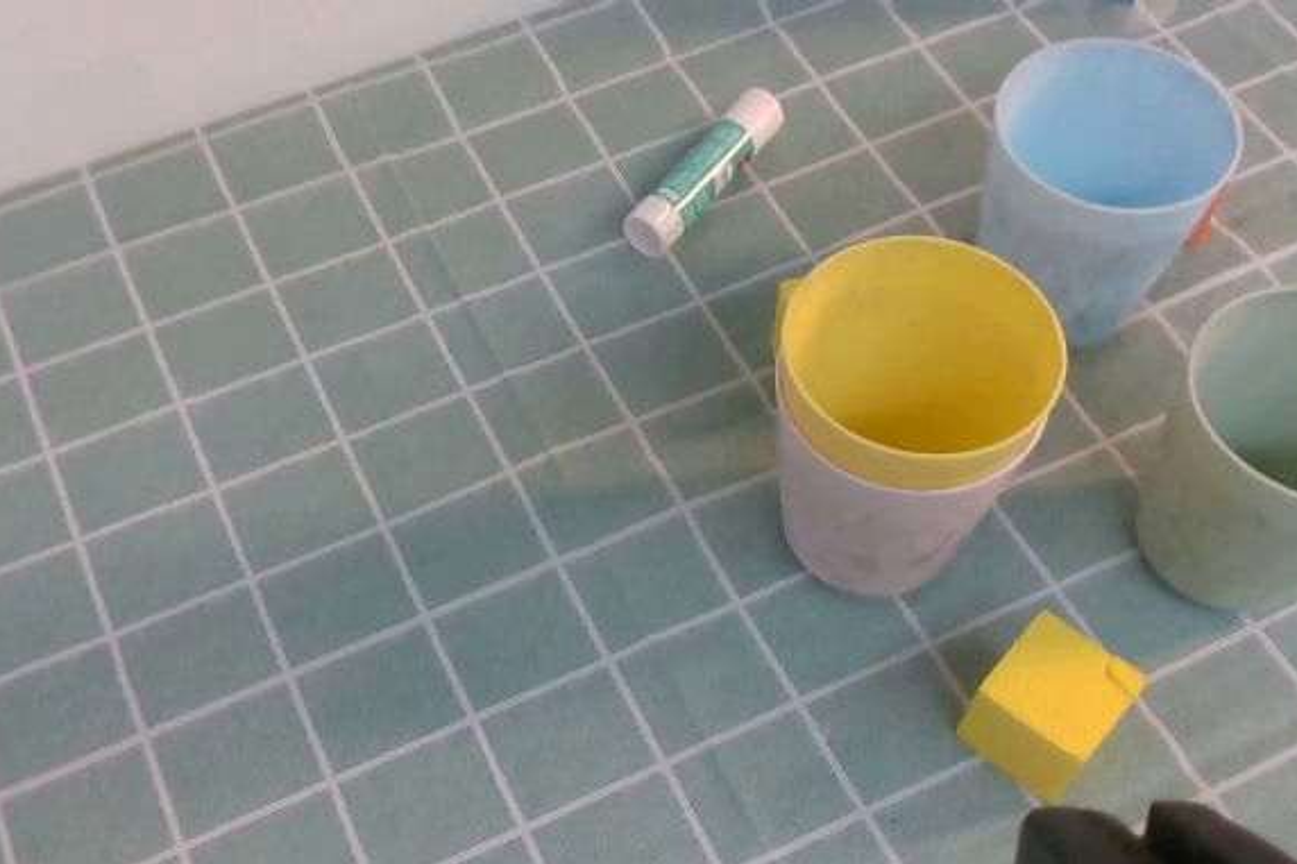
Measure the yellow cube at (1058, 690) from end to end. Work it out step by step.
Actual size ≈ 4.7 cm
Edge pixels: (1000, 768), (1096, 641)
Size in pixels = sqrt((1096 - 1000)^2 + (768 - 641)^2) = 159 px
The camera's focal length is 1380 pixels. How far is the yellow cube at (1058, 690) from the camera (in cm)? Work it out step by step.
Distance = focal length * actual size / size in pixels = 1380 * 4.7 / 159 = 40.8 cm
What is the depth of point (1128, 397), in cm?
48.8
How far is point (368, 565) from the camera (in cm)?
46.3
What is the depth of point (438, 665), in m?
0.444
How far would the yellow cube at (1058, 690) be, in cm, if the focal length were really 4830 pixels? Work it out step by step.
Distance = focal length * actual size / size in pixels = 4830 * 4.7 / 159 = 142.8 cm
